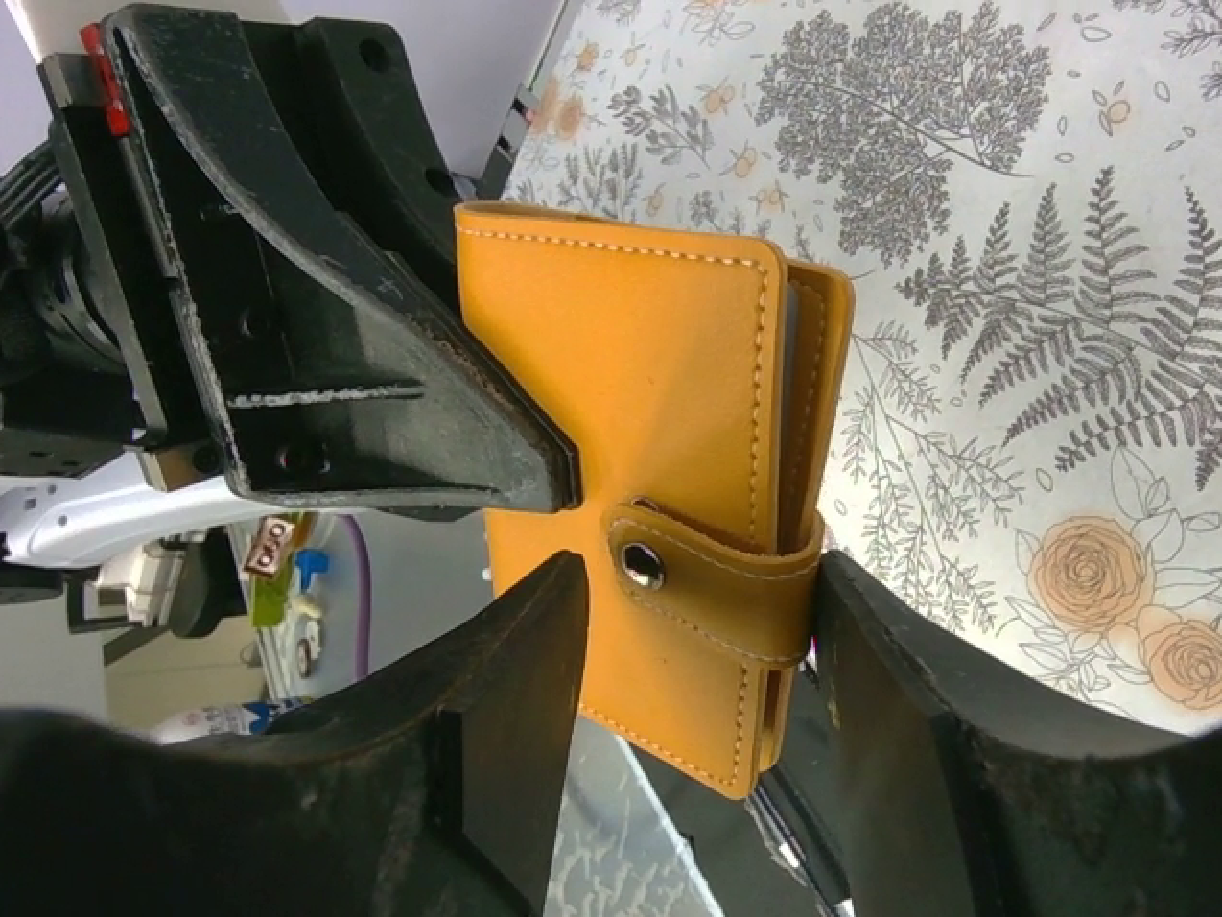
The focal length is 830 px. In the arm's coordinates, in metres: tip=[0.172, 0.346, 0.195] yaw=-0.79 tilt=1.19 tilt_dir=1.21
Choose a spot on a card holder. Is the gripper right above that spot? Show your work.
Card holder: pixel (662, 332)
Spot straight below the gripper: (697, 569)
Gap right in the image ~ 0.012 m (as if seen from straight overhead; perspective puts the point's pixel left of the landing spot)
Gap up in the image ~ 0.038 m
Image right, in the arm's axes = (cos(yaw), sin(yaw)) = (cos(-0.79), sin(-0.79)) = (0.704, -0.710)
Image up, in the arm's axes = (-sin(yaw), cos(yaw)) = (0.710, 0.704)
Move = gap right * image right + gap up * image up = 0.012 * (0.704, -0.710) + 0.038 * (0.710, 0.704) = (0.035, 0.018) m
Goal = tip + move = (0.172, 0.346) + (0.035, 0.018) = (0.207, 0.364) m
Distance to move = sqrt(0.035**2 + 0.018**2) = 0.039 m
Lined up (within 0.02 m)? 0.039 >= 0.02, so no
